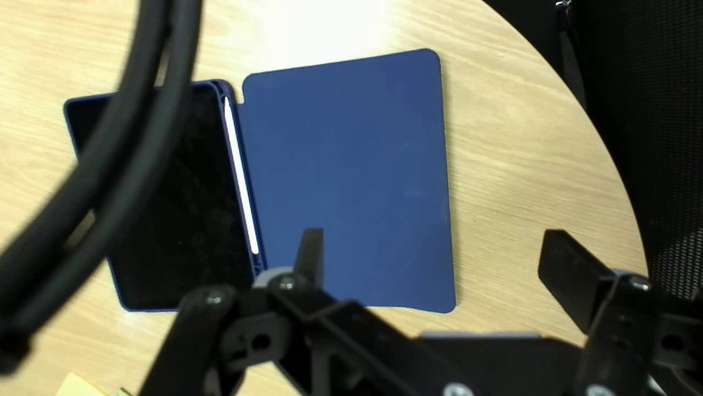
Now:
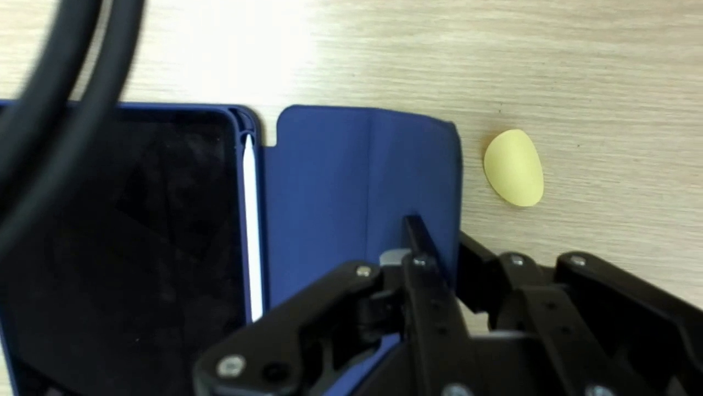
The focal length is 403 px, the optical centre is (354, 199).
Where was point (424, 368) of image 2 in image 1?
on the gripper
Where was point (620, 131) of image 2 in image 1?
[502, 218]
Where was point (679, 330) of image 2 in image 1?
on the gripper
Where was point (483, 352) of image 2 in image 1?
on the gripper
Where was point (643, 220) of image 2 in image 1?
[511, 280]
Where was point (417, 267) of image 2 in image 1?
on the gripper
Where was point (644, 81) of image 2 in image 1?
[522, 190]
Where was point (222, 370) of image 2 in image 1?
on the gripper
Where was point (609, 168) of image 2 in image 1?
[492, 239]
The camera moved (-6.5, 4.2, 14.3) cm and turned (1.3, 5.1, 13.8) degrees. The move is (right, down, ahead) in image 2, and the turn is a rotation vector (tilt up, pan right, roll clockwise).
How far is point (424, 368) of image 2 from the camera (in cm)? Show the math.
Match in image 1: it moves with the camera, so can't triangulate
Depth by eye ≈ 7.5 cm
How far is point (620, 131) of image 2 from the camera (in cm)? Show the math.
Match in image 1: (502, 218)
Lens distortion: small
Without the rotation = (502, 218) rotated by (-1.3, -5.1, -13.8) degrees = (464, 196)
Shift in x = 464 - 620 = -156 px
Pixels from centre = 464 - 354 = 110 px
Depth = (focal length · move right - pixels from centre · move ahead) / shift = (403 · (-6.5) - 110 · 14.3) / (-156) = (-2619.5 - 1573) / (-156) = -4192.5 / (-156) = 26.9 cm
